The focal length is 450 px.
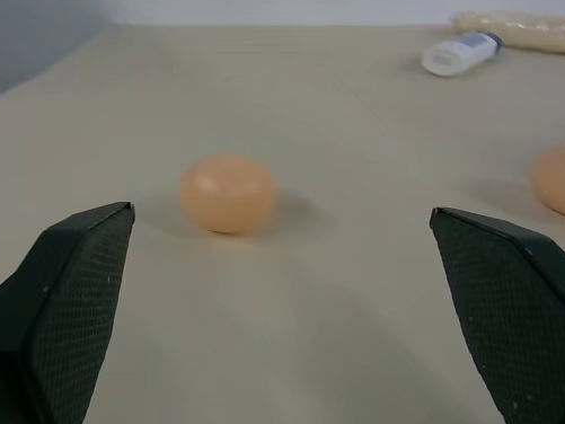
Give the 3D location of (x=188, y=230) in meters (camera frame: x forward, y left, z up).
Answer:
(0.228, 0.048, -0.010)

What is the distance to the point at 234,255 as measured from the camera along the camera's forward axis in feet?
0.699

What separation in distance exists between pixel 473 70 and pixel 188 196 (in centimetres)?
43.2

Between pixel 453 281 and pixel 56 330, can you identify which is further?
pixel 453 281

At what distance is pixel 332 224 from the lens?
0.241 metres

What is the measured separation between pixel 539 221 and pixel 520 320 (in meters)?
0.198

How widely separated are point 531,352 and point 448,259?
0.029m

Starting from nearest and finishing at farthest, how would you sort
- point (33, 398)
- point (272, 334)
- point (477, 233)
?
point (33, 398), point (477, 233), point (272, 334)

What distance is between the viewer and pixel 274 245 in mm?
223

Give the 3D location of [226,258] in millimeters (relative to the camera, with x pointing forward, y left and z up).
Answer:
(211, 27, -22)

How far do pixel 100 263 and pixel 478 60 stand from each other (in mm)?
532

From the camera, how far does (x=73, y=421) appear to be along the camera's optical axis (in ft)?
0.228

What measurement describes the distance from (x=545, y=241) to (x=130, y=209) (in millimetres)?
82

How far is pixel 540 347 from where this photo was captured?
0.070m

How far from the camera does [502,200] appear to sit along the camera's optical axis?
266mm

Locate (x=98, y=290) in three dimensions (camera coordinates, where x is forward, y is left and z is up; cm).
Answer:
(7.9, 3.3, -1.4)

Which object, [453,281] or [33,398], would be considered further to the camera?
[453,281]

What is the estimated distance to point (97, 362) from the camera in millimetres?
80

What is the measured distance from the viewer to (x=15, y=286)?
2.47 inches

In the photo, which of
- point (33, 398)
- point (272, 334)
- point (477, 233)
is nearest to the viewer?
point (33, 398)

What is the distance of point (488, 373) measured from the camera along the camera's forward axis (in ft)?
0.269
